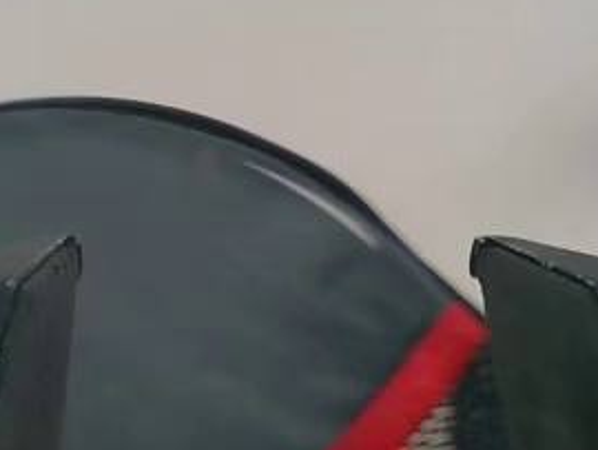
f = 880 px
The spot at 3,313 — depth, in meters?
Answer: 0.072 meters
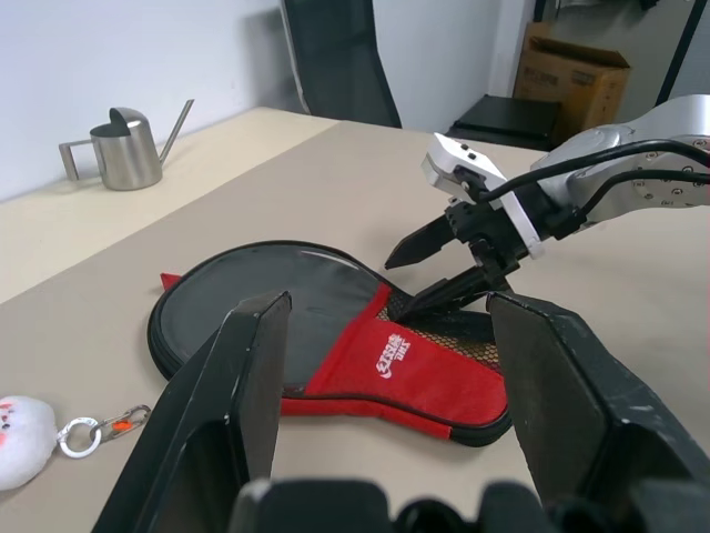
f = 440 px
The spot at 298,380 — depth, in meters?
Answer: 0.286 meters
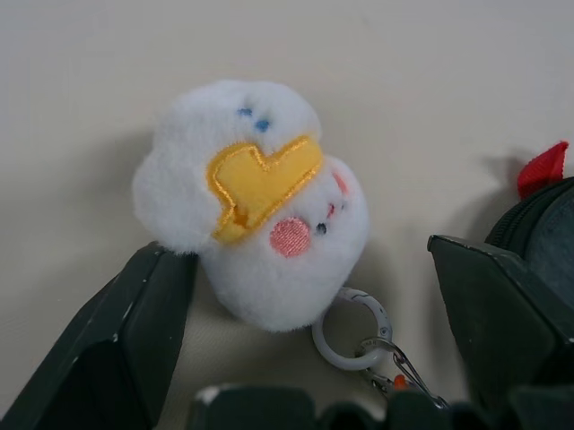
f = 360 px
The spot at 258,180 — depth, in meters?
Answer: 0.081 meters
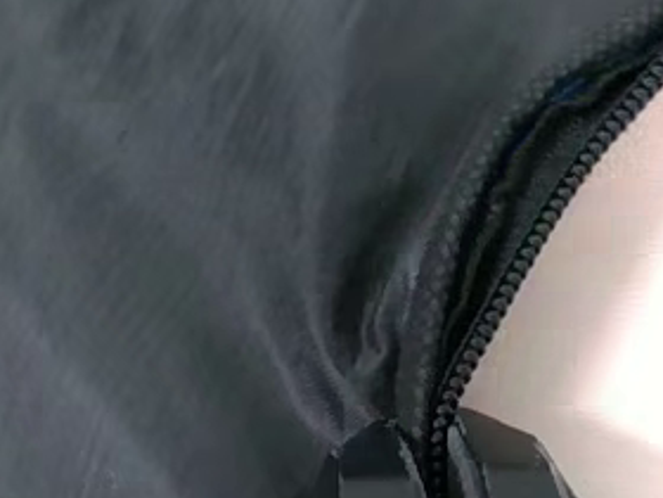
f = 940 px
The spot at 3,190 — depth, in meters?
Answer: 0.129 meters
